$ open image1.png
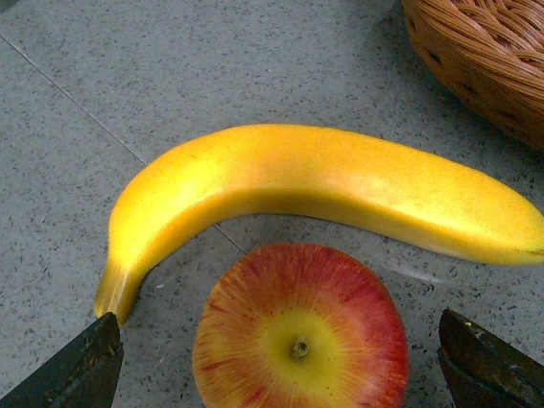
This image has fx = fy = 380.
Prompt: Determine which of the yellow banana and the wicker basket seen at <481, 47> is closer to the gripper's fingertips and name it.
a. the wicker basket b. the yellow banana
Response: b.

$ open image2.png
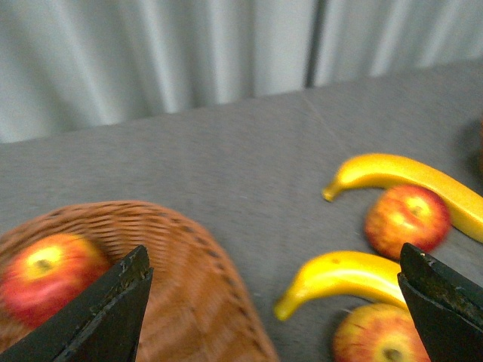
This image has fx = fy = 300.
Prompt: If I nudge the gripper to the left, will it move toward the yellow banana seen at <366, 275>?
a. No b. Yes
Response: a.

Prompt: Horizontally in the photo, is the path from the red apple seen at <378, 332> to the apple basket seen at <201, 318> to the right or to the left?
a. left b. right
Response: a.

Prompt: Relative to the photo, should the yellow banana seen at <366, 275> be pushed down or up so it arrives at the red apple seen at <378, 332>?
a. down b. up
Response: a.

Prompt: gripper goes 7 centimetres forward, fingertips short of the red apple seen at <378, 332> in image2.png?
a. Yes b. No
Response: b.

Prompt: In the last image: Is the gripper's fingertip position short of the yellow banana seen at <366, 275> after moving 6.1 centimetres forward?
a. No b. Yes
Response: b.

